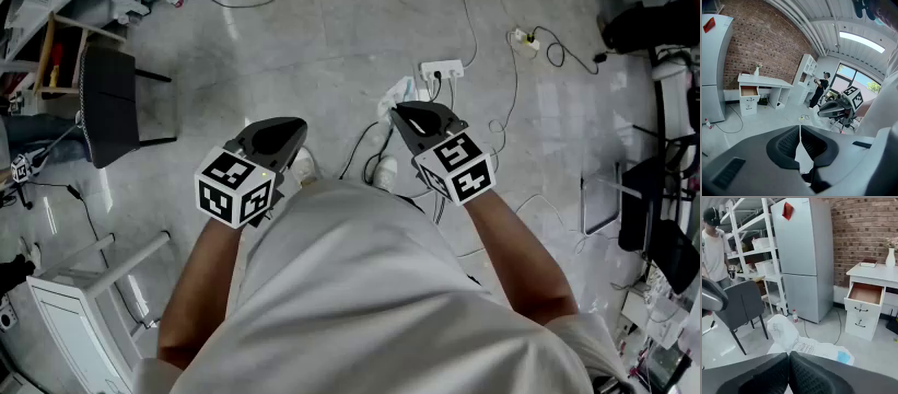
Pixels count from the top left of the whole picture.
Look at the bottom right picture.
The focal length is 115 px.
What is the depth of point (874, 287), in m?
1.107
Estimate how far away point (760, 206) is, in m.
2.145
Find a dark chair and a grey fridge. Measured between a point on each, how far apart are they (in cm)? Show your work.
Dark chair: at (743, 303), depth ~ 105.8 cm
Grey fridge: at (803, 251), depth ~ 130.9 cm
Offset across the image ~ 84.9 cm
Depth offset = 130.9 - 105.8 = 25.1 cm
Straight-line distance = sqrt(offset across the image**2 + depth offset**2) = sqrt(84.9**2 + 25.1**2) = 88.5 cm
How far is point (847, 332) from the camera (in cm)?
138.8
